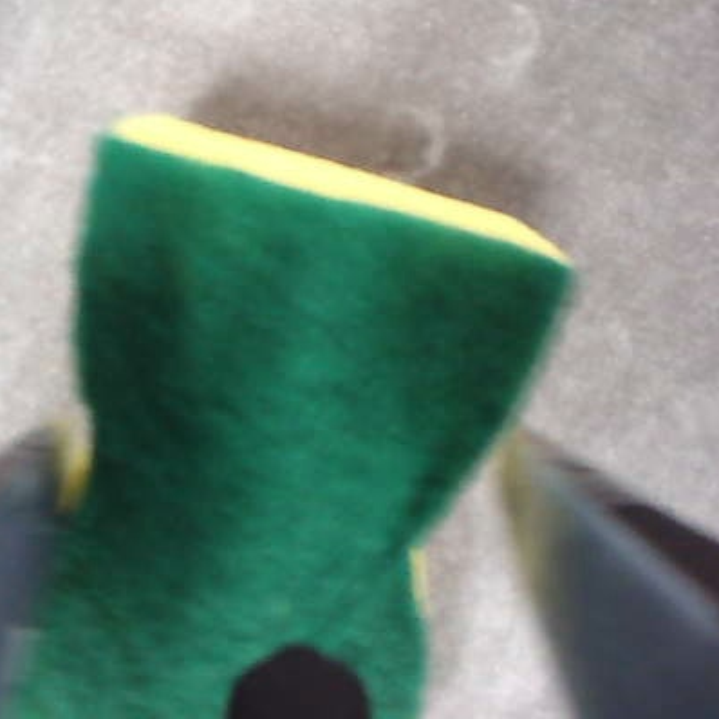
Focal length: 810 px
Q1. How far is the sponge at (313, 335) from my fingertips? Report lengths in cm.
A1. 3.3 cm

